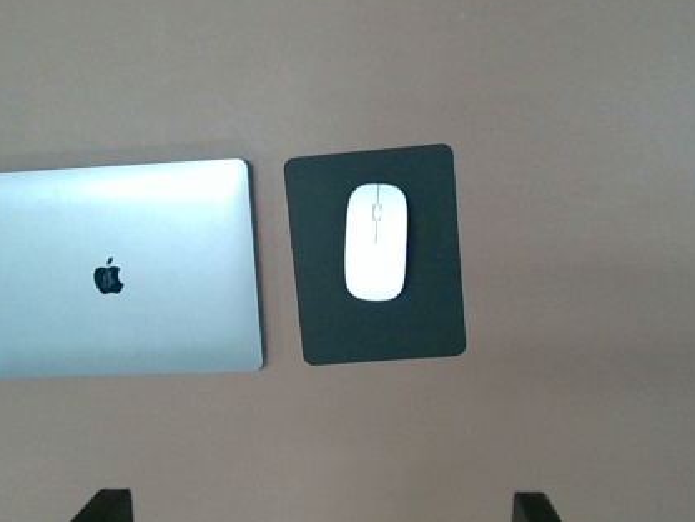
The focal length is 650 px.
What distance is point [333, 208] from the camera at? [millimetres] No need to be exact.
636 mm.
What distance is point [486, 366] from the camera at? [millimetres] No need to be exact.
643 mm.
What distance is point [193, 206] from the camera at? [millimetres] No need to be exact.
640 mm.
What distance is point [330, 306] from the camera at? [millimetres] No need to be exact.
648 mm.
